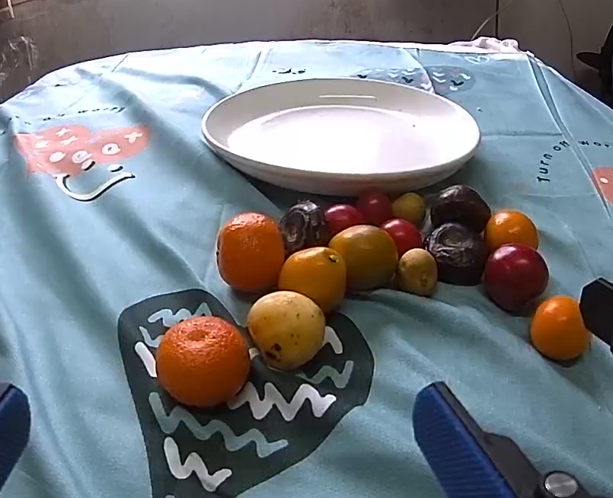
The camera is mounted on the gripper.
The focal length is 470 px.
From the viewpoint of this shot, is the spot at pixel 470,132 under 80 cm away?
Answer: yes
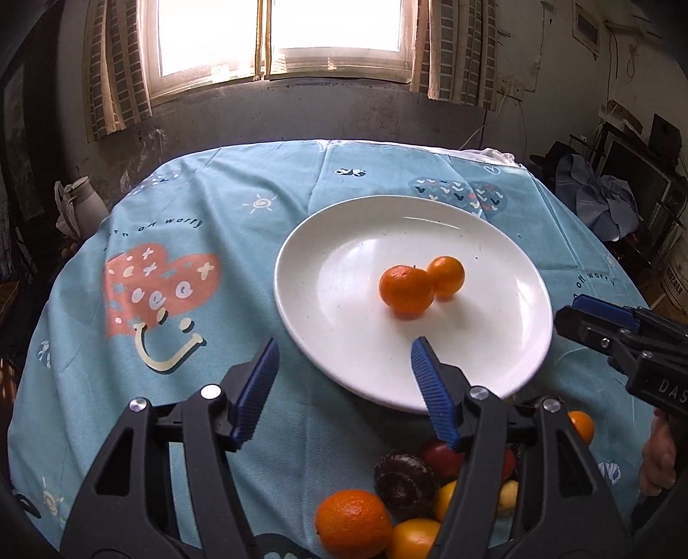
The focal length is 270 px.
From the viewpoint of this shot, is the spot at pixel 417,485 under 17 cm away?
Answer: yes
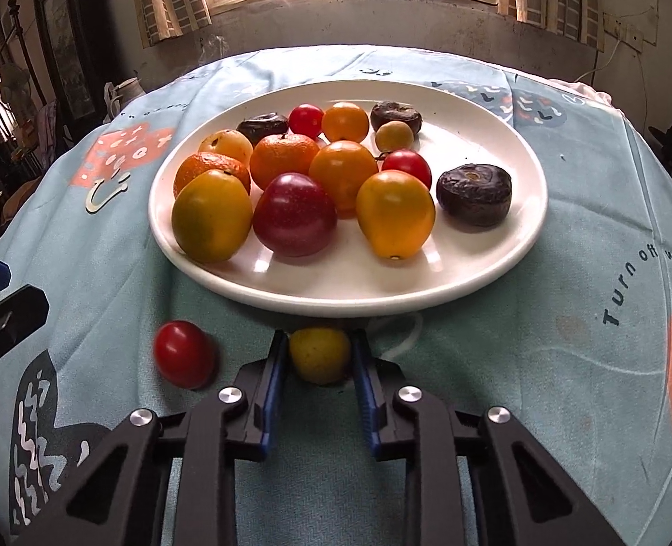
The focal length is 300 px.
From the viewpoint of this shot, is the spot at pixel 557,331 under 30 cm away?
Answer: yes
